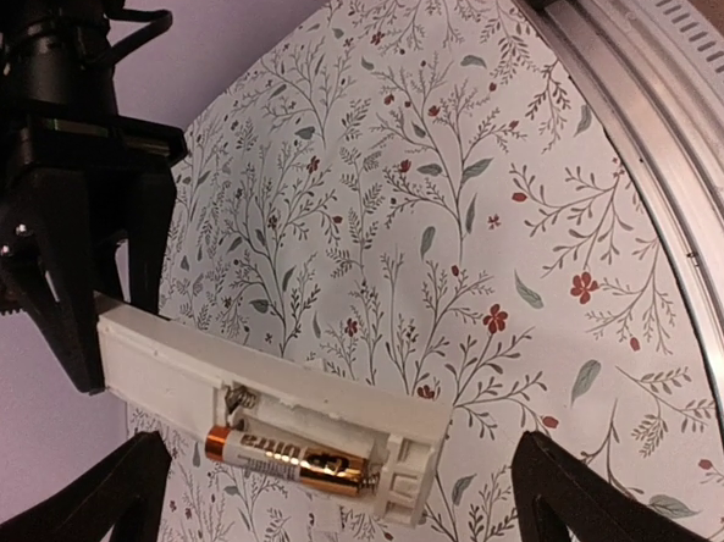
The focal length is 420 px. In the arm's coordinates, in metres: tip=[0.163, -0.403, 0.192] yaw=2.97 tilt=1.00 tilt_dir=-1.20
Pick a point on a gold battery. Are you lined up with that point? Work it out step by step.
Gold battery: at (324, 469)
Spot straight below the gripper: (349, 463)
Gap right in the picture ≈ -0.006 m
Gap up in the picture ≈ -0.002 m
Picture right, in the arm's axes = (cos(yaw), sin(yaw)) = (cos(2.97), sin(2.97)) = (-0.985, 0.171)
Picture up, in the arm's axes = (-sin(yaw), cos(yaw)) = (-0.171, -0.985)
Move = gap right · picture right + gap up · picture up = -0.006 · (-0.985, 0.171) + (-0.002) · (-0.171, -0.985) = (0.006, 0.001) m
Goal = tip + move = (0.163, -0.403) + (0.006, 0.001) = (0.169, -0.402) m
Distance to move = √(0.006² + 0.001²) = 0.006 m
Lined up (within 0.02 m)? 0.006 < 0.02, so yes
